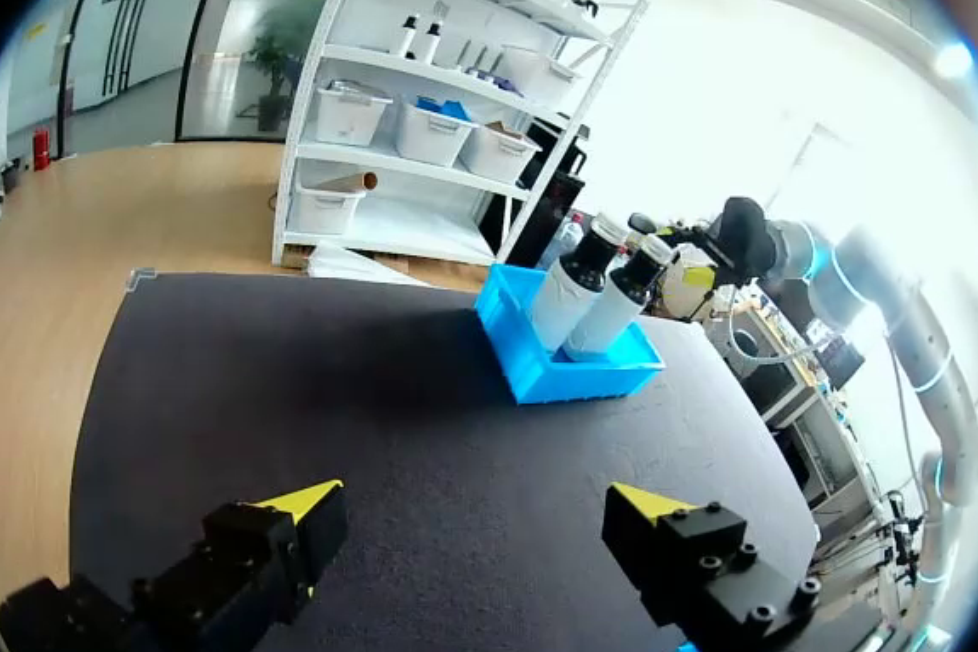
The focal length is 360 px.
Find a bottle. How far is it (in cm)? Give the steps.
Position in the image: (572, 285)
Edge pixels: (552, 264), (596, 298)
Apparent span = sqrt((596 - 552)^2 + (298 - 264)^2) = 56 px
True span: about 6.2 cm
Distance = focal length * true span / apparent span = 360 * 6.2 / 56 = 39.9 cm
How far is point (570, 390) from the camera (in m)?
0.412
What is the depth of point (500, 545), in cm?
27.5
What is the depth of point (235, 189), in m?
1.696
